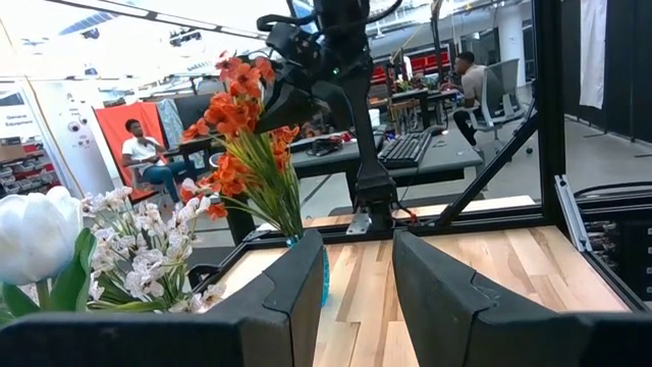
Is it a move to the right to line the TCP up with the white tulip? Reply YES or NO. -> NO.
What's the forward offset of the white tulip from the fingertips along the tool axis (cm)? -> 15.7 centimeters.
